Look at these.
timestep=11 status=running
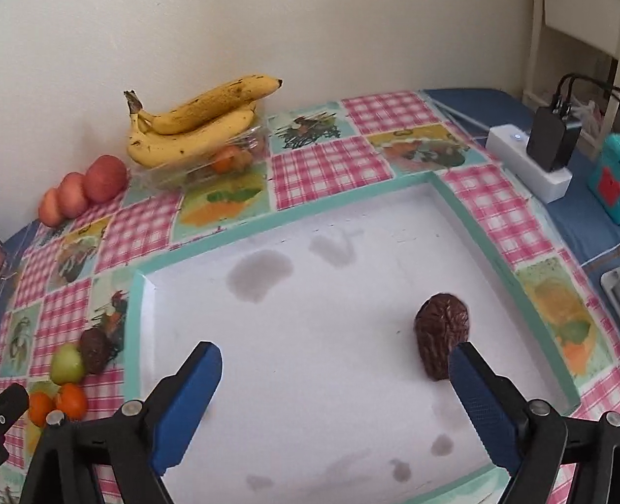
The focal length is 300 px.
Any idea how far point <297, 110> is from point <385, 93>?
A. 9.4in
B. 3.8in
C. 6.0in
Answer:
C. 6.0in
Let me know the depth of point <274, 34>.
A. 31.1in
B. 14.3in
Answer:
B. 14.3in
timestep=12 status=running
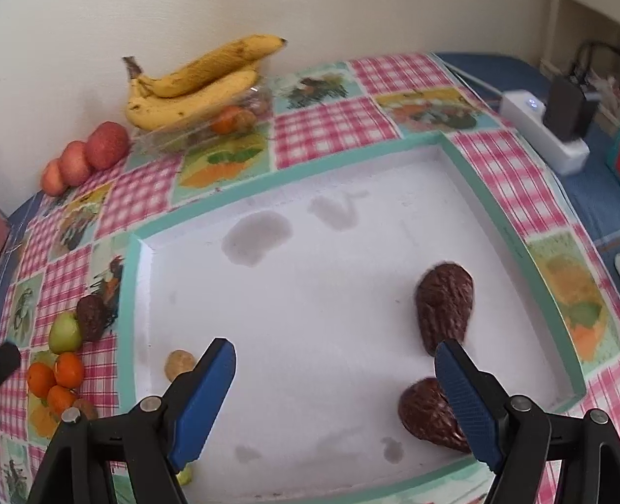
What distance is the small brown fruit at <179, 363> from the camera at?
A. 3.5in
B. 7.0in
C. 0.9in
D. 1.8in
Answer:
B. 7.0in
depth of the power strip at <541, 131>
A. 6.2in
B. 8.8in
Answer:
B. 8.8in
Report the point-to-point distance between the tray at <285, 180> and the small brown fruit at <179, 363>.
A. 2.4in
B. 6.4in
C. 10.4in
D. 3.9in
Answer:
B. 6.4in
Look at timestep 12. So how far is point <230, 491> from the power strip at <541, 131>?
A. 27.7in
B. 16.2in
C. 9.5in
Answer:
B. 16.2in
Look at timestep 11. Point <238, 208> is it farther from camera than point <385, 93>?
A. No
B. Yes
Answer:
A. No
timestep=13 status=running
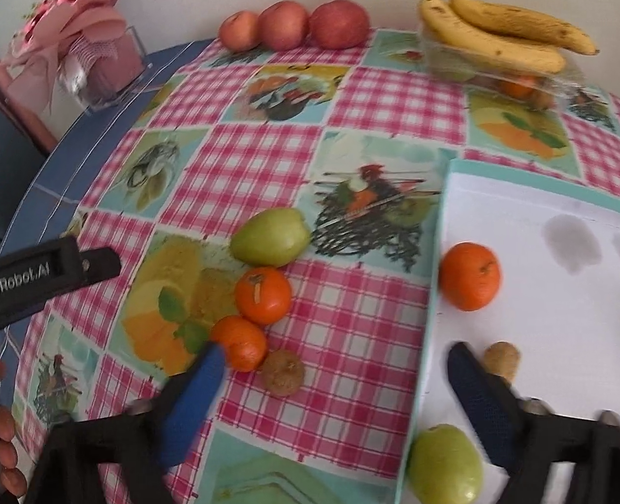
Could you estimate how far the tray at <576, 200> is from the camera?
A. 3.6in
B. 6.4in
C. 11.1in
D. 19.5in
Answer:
B. 6.4in
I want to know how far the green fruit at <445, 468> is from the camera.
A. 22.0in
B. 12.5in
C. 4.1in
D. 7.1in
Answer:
C. 4.1in
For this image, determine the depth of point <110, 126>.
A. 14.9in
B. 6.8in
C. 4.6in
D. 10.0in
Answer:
A. 14.9in
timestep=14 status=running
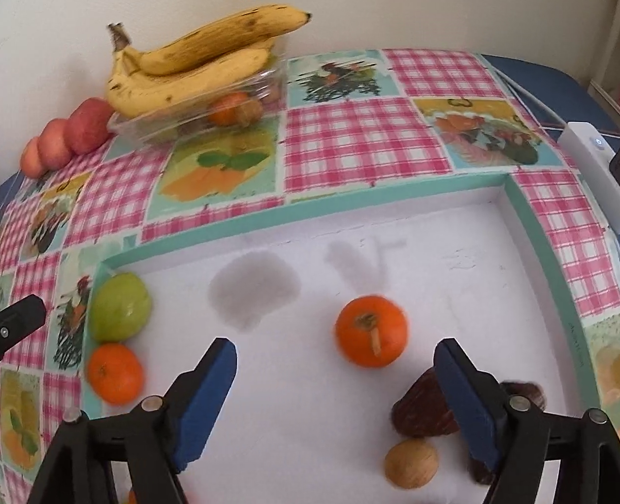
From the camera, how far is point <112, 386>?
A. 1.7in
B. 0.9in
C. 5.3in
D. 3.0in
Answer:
C. 5.3in
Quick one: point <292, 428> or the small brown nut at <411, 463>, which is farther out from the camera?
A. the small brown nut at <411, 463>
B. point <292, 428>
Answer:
B. point <292, 428>
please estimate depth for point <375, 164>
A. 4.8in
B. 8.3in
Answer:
B. 8.3in
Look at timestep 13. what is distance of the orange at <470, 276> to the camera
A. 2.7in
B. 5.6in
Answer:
B. 5.6in
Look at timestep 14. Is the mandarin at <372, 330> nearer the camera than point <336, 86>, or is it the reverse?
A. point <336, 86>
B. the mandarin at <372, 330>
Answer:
B. the mandarin at <372, 330>
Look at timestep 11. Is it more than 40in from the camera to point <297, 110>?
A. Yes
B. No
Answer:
B. No
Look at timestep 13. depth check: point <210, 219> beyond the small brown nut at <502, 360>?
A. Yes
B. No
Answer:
A. Yes
